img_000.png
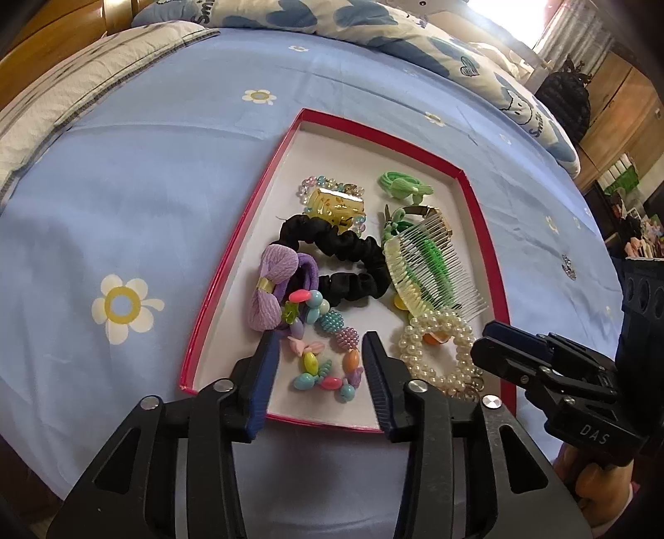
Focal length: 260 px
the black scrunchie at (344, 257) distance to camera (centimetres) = 17
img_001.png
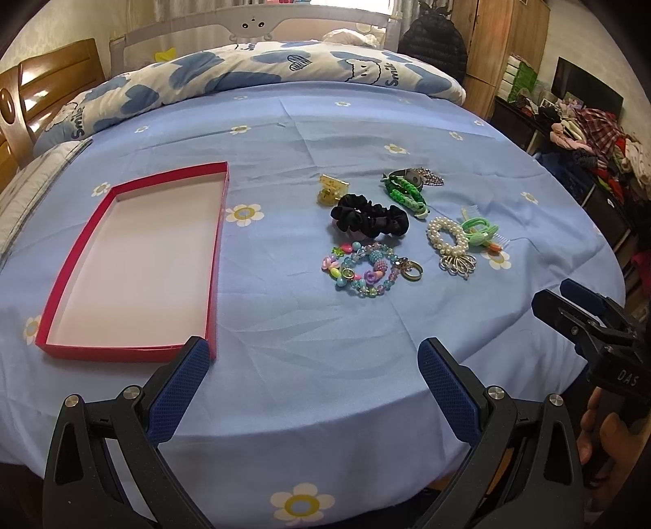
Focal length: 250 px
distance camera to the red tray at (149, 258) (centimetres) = 24
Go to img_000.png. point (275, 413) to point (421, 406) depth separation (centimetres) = 6
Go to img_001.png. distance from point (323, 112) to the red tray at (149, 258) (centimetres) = 54
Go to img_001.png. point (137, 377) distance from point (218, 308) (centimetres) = 10
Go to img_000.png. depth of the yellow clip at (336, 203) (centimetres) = 17
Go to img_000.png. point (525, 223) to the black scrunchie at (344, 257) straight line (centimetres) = 36
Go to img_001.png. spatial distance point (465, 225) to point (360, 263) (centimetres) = 17
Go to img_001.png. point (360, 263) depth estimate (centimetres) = 25
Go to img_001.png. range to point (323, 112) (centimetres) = 55
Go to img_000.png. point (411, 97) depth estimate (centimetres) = 41
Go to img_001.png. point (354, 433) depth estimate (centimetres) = 14
